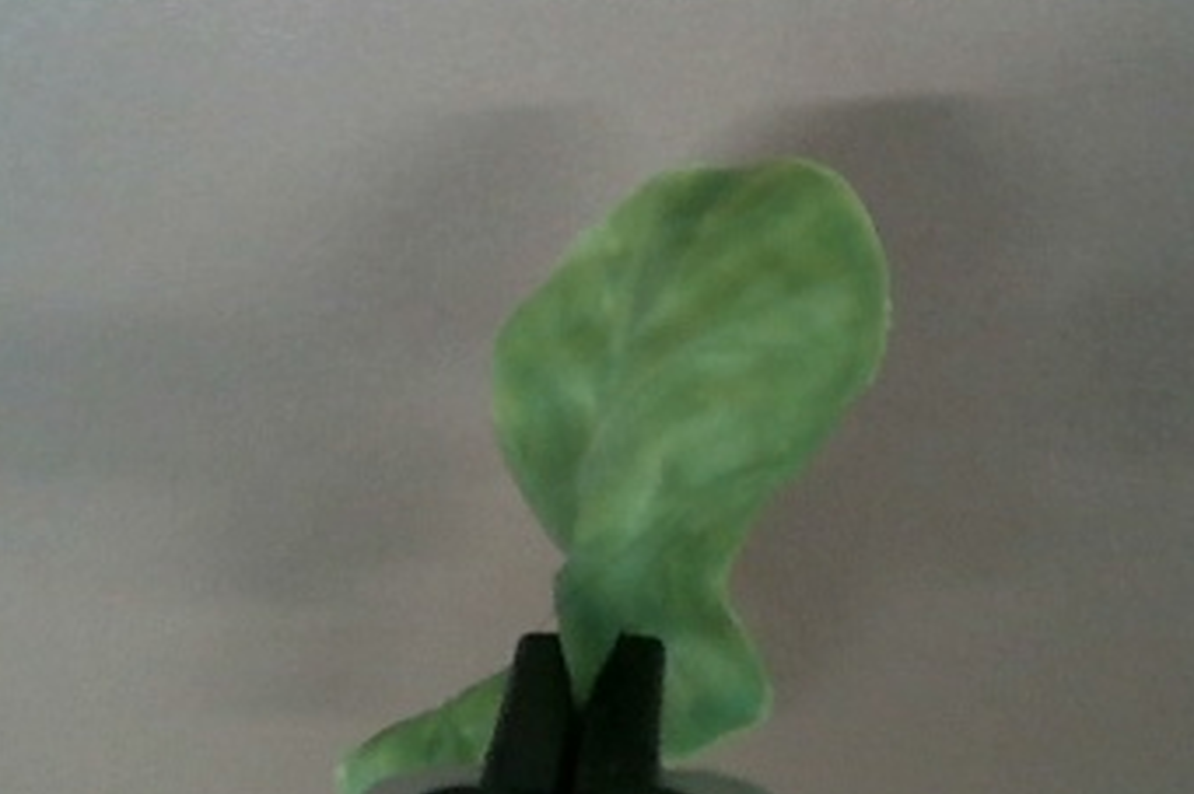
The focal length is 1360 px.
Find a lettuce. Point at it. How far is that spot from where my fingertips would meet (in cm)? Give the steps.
Where the fingertips would meet: at (587, 755), depth ≈ 16.4 cm
Lettuce: at (698, 383), depth ≈ 16.7 cm
Forward = object depth − fingertip depth = 16.7 − 16.4 = 0.3 cm
Right of the fingertips ≈ 1.3 cm
Down from the fingertips ≈ -4.5 cm
Total distance = √(forward² + right² + down²) = √(0.3² + 1.3² + (-4.5)²) = 4.7 cm
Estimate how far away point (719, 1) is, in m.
0.240
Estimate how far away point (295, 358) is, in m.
0.263
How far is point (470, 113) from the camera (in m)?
0.248
